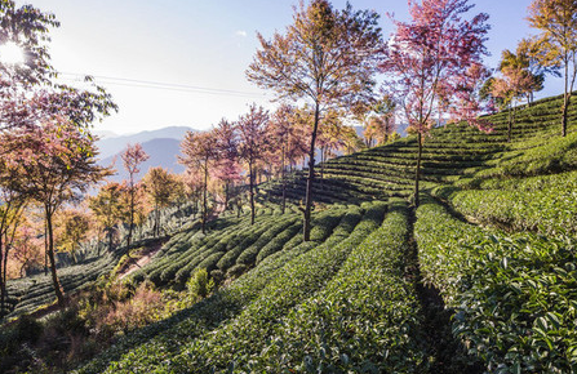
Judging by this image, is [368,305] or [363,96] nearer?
[368,305]

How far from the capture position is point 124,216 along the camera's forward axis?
49701 millimetres

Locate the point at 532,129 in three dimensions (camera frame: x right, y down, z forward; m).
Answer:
(36.00, -8.50, 34.39)

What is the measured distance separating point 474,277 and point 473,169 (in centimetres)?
3033

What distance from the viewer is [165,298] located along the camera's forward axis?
16.6 m

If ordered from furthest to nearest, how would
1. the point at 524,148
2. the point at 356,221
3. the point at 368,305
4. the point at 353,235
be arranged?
the point at 524,148 > the point at 356,221 > the point at 353,235 > the point at 368,305

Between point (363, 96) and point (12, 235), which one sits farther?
point (12, 235)

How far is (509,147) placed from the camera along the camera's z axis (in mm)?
30345

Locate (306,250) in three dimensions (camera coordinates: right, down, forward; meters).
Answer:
(1.13, 3.41, 14.44)

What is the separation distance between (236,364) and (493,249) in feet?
15.7

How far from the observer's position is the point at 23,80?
8985 millimetres

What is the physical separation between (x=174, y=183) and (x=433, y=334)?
164 feet

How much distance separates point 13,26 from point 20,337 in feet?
43.3

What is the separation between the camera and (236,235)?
82.0 feet

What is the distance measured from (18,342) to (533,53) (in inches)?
1547

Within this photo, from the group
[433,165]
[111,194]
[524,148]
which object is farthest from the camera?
[111,194]

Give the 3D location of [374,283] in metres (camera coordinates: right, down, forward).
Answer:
(2.04, 2.21, 5.98)

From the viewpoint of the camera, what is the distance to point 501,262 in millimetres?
4033

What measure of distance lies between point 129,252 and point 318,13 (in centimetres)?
3379

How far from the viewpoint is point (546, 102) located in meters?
41.6

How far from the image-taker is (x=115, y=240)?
78312 mm

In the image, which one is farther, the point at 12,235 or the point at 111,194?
the point at 111,194

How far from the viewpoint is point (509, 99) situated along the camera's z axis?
32.6 metres
